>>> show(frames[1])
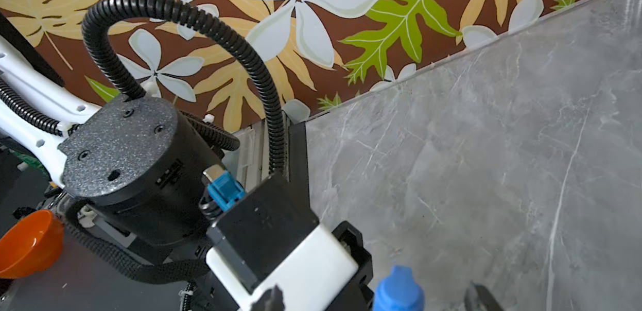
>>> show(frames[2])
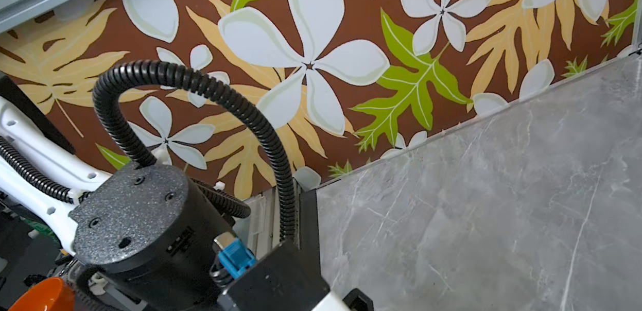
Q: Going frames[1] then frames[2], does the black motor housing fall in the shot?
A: yes
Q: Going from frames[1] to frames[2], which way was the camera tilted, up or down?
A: up
